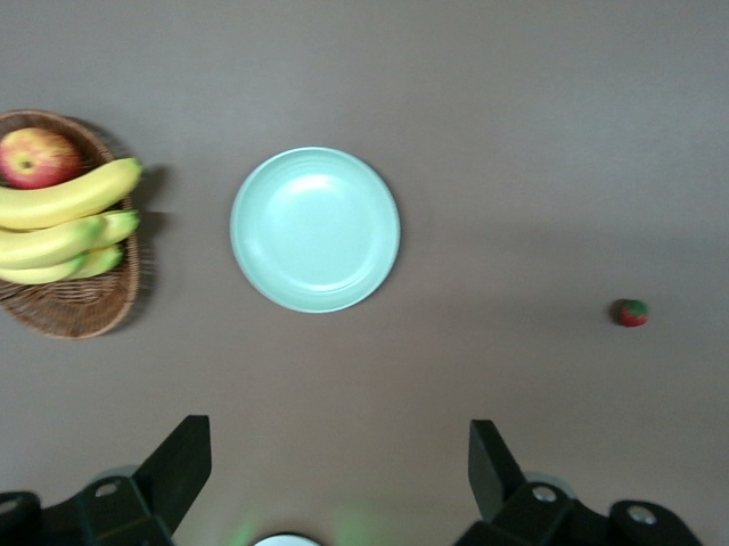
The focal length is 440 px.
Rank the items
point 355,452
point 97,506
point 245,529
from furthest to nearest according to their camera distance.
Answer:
point 245,529 > point 355,452 > point 97,506

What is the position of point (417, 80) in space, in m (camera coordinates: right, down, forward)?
(0.056, -0.226, 0.502)

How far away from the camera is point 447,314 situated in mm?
570

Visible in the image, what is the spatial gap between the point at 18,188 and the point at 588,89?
0.648 m

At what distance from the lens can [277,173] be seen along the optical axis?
52.3cm

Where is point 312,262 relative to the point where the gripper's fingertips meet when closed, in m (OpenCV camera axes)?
(-0.059, -0.082, 0.390)

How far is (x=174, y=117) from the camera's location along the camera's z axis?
0.523 metres

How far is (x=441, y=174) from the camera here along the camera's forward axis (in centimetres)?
52.7

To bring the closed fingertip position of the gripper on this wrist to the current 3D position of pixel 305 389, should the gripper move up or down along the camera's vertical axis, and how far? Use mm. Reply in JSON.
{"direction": "down", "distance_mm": 91}

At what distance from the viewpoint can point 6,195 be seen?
47.2 centimetres

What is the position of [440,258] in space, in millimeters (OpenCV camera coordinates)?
(90, -24, 553)

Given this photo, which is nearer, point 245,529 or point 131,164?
point 131,164

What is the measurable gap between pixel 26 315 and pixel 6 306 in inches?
0.97

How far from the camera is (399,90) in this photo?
50.5cm

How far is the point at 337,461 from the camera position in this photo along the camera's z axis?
2.072 ft

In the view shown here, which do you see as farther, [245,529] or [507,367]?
[245,529]

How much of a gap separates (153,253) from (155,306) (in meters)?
0.073

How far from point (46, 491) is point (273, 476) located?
0.356m

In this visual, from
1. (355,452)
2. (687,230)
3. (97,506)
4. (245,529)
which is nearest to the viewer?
(97,506)

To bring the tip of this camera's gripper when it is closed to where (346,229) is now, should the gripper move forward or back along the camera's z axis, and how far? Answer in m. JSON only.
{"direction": "forward", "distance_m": 0.379}

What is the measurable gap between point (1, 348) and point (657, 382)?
0.896 metres

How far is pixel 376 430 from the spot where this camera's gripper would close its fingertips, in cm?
47.7

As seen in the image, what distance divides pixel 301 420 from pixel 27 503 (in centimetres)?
54.1

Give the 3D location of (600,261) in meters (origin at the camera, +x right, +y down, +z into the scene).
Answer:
(0.289, -0.021, 0.545)

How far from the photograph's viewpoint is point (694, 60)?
485 millimetres

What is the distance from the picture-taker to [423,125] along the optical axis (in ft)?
1.686

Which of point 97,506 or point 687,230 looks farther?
point 687,230
